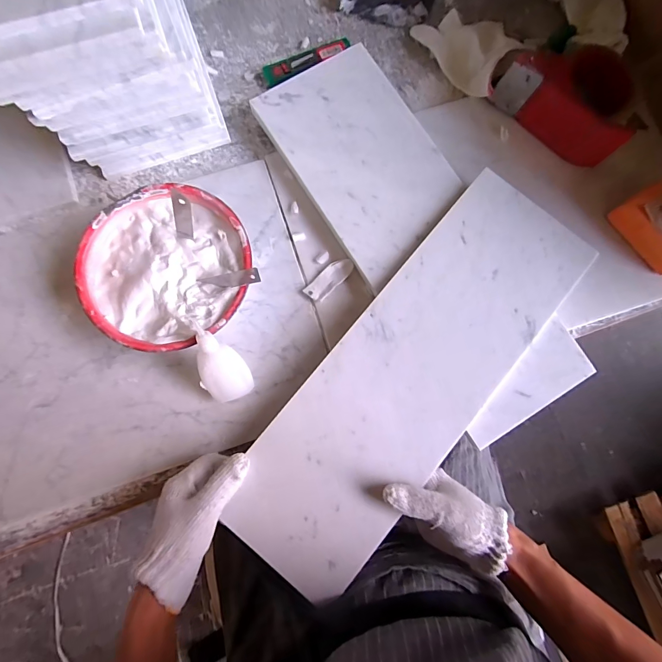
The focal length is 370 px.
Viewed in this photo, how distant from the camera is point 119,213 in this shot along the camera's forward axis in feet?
1.242

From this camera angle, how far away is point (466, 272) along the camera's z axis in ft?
1.290

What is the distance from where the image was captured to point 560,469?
1133mm

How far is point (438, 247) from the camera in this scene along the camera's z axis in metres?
0.393

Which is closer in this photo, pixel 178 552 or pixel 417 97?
pixel 178 552

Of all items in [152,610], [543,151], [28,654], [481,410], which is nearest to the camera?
[152,610]

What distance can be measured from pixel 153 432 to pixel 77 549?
1.081 meters

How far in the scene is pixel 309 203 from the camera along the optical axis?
0.427m

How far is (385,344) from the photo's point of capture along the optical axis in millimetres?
377

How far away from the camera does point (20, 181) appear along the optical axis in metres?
0.426

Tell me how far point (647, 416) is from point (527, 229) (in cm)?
112.8

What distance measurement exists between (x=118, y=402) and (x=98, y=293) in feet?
0.384

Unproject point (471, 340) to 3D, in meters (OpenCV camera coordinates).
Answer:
(0.145, 0.010, 0.382)

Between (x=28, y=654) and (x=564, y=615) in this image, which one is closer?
(x=564, y=615)

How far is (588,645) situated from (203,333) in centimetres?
41.4

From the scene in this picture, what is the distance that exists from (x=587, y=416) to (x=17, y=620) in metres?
1.856

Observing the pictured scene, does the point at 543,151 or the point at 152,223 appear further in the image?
the point at 543,151

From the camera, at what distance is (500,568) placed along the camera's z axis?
1.080ft

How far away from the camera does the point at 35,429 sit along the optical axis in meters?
0.389

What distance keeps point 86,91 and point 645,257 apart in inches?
23.52

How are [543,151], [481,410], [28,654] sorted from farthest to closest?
[28,654]
[543,151]
[481,410]

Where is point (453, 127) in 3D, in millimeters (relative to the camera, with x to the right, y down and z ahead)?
(149, -249, 452)

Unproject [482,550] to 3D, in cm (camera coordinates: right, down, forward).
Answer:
(13.5, 19.6, 33.0)
